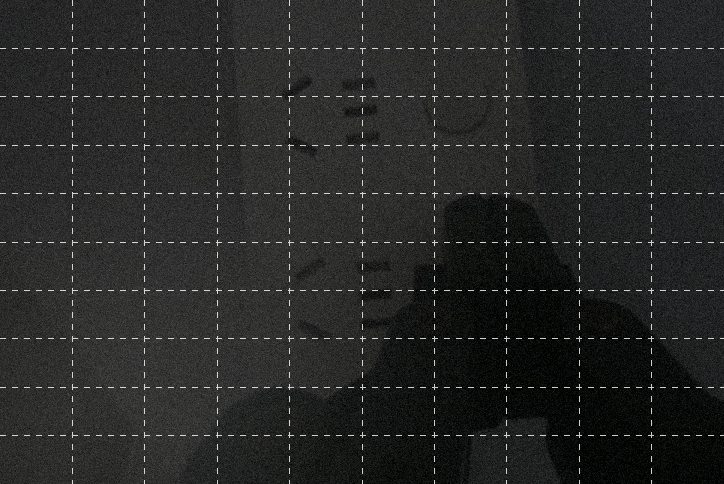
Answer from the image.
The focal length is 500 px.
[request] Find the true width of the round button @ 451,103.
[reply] 1.4 centimetres
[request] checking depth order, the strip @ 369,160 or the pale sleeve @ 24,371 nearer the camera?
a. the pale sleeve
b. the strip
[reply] b
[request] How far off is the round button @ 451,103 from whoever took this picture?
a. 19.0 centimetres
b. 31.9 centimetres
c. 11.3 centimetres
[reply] c
